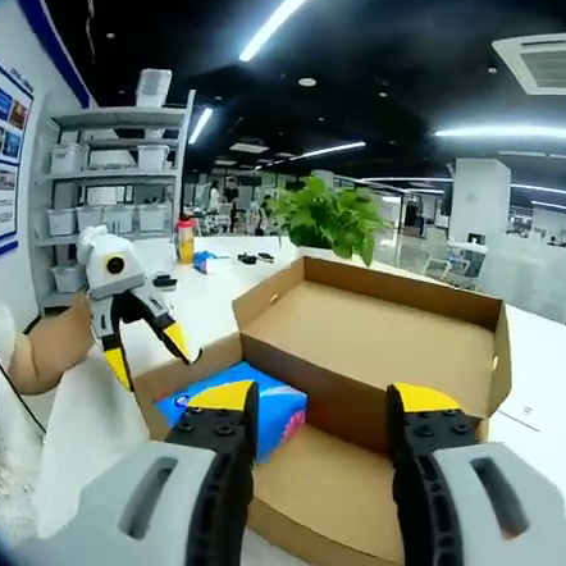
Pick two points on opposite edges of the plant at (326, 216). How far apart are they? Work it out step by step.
True size ≈ 31.5 cm
Edges: (273, 201), (374, 231)
Apparent size = sqrt((374 - 273)^2 + (231 - 201)^2) = 105 px
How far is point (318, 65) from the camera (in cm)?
239.0
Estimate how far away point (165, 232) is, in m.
2.12
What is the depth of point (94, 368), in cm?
29.3
